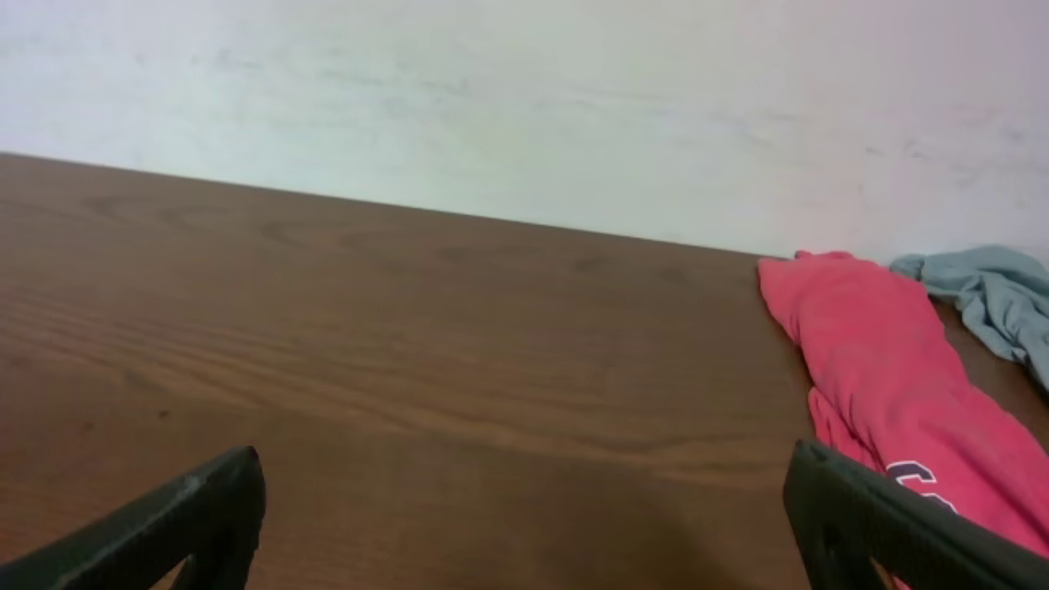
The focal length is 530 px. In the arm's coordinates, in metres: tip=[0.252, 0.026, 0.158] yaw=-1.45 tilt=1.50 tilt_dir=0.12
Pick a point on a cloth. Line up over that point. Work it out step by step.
Cloth: pixel (905, 417)
Going straight down, the gripper lands: below the image
Error right in the image: about 0.251 m
Error up in the image: about 0.191 m
Image right, in the arm's axes = (cos(yaw), sin(yaw)) = (cos(-1.45), sin(-1.45)) = (0.121, -0.993)
Image up, in the arm's axes = (-sin(yaw), cos(yaw)) = (0.993, 0.121)
Move = error right * image right + error up * image up = 0.251 * (0.121, -0.993) + 0.191 * (0.993, 0.121) = (0.220, -0.226) m
Goal = tip + move = (0.252, 0.026) + (0.220, -0.226) = (0.472, -0.200) m
Distance to move = sqrt(0.220^2 + (-0.226)^2) = 0.315 m
Already lined up (within 0.02 m)? 0.315 >= 0.02, so no
